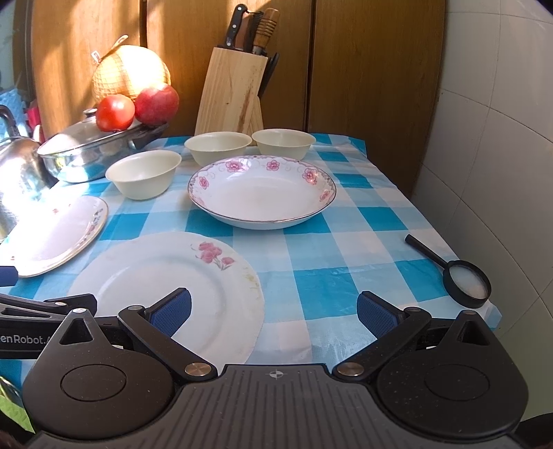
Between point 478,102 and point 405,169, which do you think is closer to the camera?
point 478,102

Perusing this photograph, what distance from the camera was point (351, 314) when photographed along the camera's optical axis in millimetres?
205

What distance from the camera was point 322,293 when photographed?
0.731 ft

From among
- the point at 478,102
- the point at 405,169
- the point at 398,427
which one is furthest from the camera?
the point at 405,169

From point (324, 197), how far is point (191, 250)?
0.168m

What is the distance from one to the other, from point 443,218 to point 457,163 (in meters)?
0.159

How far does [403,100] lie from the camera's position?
1.820 feet

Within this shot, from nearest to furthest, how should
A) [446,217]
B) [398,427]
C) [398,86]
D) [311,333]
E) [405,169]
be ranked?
[398,427], [311,333], [398,86], [446,217], [405,169]

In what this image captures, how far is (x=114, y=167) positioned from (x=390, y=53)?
2.108 feet

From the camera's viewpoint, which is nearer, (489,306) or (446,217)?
(489,306)

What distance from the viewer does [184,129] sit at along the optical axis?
564 millimetres

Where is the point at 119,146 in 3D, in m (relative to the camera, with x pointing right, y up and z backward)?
(-0.268, 0.150, -0.370)

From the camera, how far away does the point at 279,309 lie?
20.7 centimetres

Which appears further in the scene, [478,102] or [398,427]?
[478,102]

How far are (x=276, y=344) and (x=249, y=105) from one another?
1.496 ft

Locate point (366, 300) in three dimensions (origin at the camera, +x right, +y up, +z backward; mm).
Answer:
(45, -33, -118)

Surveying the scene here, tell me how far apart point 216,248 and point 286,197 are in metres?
0.140

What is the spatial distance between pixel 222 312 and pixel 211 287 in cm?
2.9

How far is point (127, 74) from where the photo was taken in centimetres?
34.1

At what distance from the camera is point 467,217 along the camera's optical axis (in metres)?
0.511

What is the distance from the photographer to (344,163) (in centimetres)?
47.8

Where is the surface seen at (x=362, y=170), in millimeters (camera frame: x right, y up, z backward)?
(165, 120, -462)

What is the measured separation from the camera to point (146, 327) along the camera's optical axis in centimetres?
7.3
